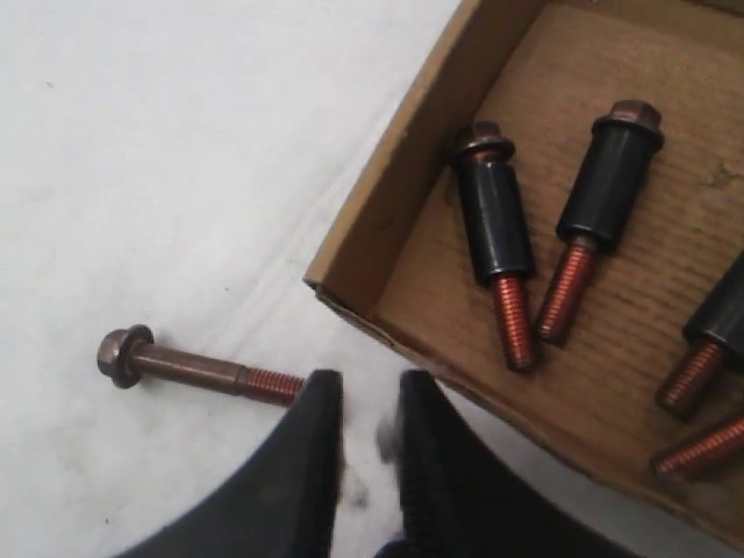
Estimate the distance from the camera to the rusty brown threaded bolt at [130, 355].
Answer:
approximately 17.7 centimetres
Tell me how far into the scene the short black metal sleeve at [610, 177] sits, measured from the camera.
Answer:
approximately 16.2 centimetres
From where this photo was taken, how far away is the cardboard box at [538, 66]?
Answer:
approximately 19.5 centimetres
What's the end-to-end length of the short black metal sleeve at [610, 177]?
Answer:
approximately 3.6 centimetres
